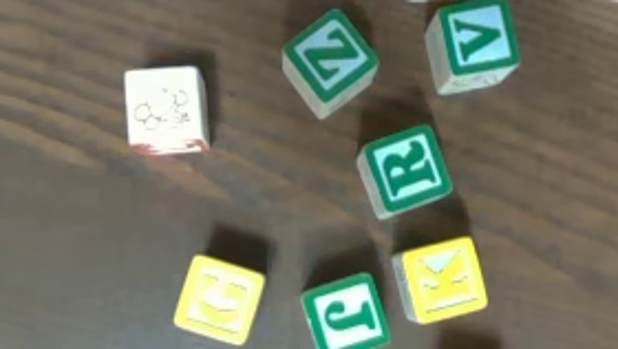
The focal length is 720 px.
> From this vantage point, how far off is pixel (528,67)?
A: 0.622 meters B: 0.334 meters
B
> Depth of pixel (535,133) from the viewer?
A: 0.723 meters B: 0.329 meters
B
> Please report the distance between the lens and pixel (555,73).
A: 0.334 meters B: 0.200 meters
A
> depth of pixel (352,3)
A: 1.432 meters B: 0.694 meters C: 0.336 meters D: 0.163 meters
C
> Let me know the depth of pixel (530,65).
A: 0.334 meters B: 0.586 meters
A
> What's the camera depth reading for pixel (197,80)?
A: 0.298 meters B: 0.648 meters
A
